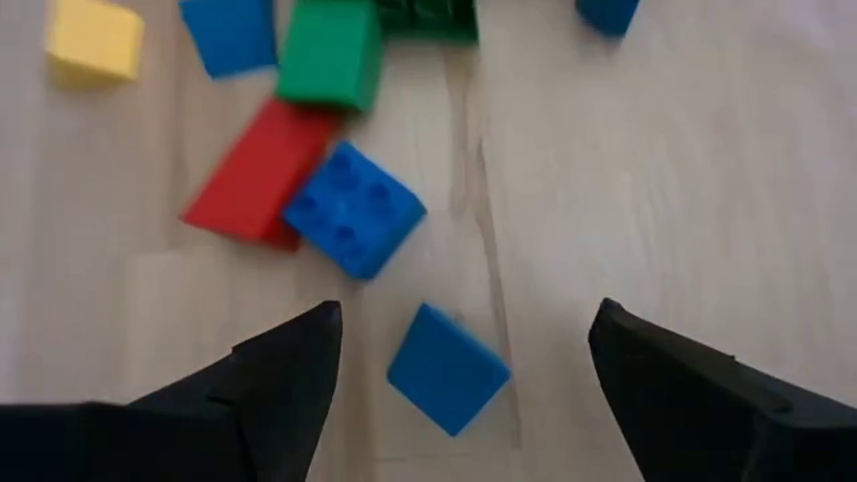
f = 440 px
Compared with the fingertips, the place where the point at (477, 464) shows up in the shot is lower.
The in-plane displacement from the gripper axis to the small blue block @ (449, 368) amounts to 0.2 inches to the left and 1.1 inches down.
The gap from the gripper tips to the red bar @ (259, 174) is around 3.6 inches.
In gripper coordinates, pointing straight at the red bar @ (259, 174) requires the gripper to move up.
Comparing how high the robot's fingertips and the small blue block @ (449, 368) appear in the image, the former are higher.
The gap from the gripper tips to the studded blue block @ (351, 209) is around 2.1 inches.
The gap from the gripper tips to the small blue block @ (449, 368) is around 1.3 inches.
